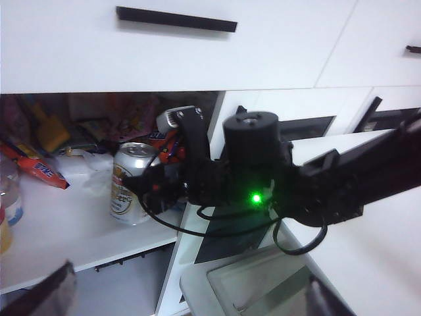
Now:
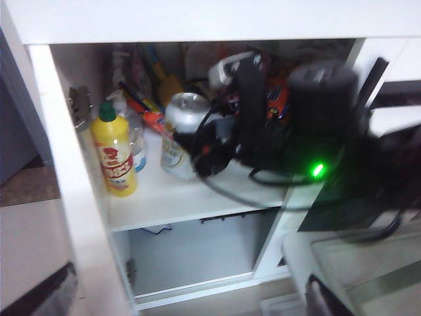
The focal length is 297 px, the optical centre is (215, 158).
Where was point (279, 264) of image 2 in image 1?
[180, 301]
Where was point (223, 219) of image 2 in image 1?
[121, 263]
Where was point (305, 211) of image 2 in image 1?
[199, 243]
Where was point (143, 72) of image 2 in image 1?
[19, 114]
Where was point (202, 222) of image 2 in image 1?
[97, 270]
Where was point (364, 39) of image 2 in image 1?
[225, 91]
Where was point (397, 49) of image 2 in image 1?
[252, 99]
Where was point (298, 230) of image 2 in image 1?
[195, 262]
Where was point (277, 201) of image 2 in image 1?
[172, 237]
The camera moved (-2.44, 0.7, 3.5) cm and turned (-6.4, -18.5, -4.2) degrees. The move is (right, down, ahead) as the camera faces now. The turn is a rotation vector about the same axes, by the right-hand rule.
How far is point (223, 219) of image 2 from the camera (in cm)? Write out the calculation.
Same point in image 1: (121, 263)
Lens distortion: small
Corrected for the turn = (121, 263) rotated by (6.4, 18.5, 4.2) degrees = (216, 219)
Disparity in x = 216 - 223 = -7 px, too small to triangulate
Depth by eye ≈ 115.8 cm
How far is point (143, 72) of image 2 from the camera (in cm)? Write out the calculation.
Same point in image 1: (19, 114)
Lens distortion: small
Corrected for the turn = (19, 114) rotated by (6.4, 18.5, 4.2) degrees = (137, 78)
Disparity in x = 137 - 143 = -6 px, too small to triangulate
Depth by eye ≈ 85.2 cm
